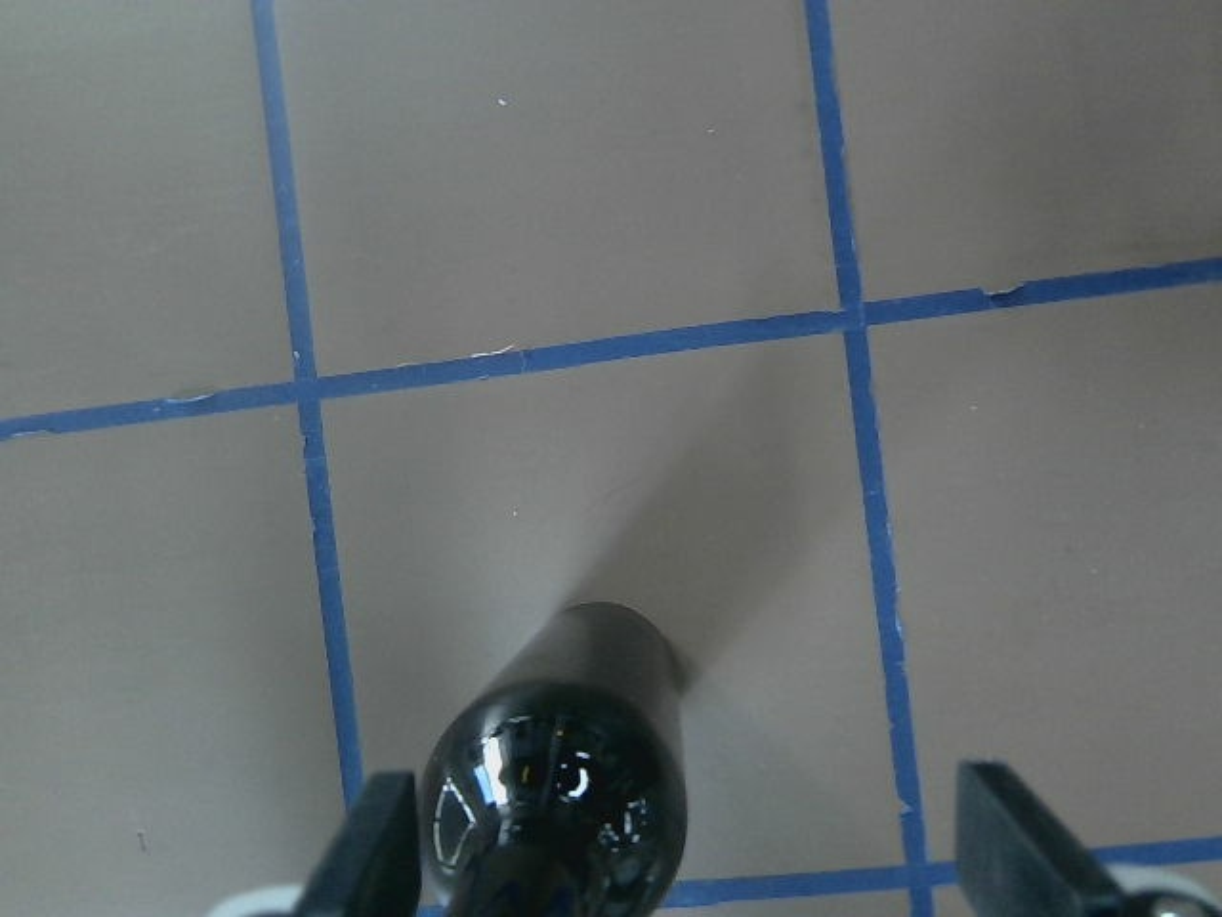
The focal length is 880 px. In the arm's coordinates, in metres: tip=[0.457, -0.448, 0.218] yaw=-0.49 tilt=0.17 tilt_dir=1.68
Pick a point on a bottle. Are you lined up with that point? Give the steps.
Bottle: at (554, 803)
Going straight down, the gripper lands at: (695, 617)
Gap right in the image: about -0.032 m
Gap up in the image: about -0.021 m
Image right, in the arm's axes = (cos(yaw), sin(yaw)) = (cos(-0.49), sin(-0.49)) = (0.882, -0.471)
Image up, in the arm's axes = (-sin(yaw), cos(yaw)) = (0.471, 0.882)
Move = gap right * image right + gap up * image up = -0.032 * (0.882, -0.471) + (-0.021) * (0.471, 0.882) = (-0.038, -0.003) m
New position = tip + move = (0.457, -0.448) + (-0.038, -0.003) = (0.419, -0.451) m
Length of the move = sqrt((-0.038)^2 + (-0.003)^2) = 0.038 m
Lined up (within 0.02 m)? 0.038 >= 0.02, so no
